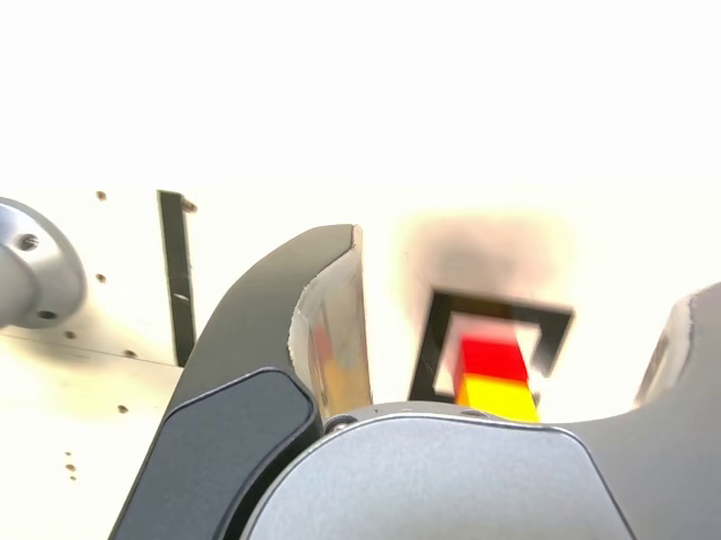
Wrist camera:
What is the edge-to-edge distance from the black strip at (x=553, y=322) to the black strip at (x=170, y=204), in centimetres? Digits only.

17.2

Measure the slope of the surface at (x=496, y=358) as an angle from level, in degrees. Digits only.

88

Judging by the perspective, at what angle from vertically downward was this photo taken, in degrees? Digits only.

27

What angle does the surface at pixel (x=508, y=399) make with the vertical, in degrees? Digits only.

18

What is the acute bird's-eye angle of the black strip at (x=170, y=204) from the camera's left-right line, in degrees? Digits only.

84

